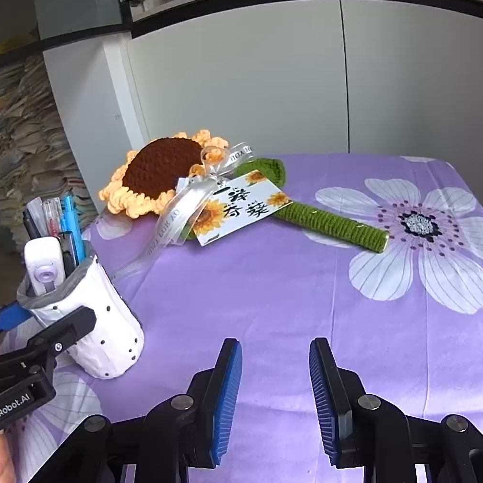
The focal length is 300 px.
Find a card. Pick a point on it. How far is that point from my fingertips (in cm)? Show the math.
Where the fingertips would meet: pixel (279, 351), depth ≈ 12.9 cm
Card: pixel (248, 198), depth ≈ 32.9 cm
Ahead = object depth - fingertip depth = 32.9 - 12.9 = 20.0 cm
Right of the fingertips ≈ -3.3 cm
Down from the fingertips ≈ -11.8 cm
Straight-line distance = √(ahead² + right² + down²) = √(20.0² + (-3.3)² + (-11.8)²) = 23.5 cm
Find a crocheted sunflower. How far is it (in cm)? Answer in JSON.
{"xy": [141, 187], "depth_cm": 36.1}
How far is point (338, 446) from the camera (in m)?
0.066
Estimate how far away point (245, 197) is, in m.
0.331
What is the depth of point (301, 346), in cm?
21.7
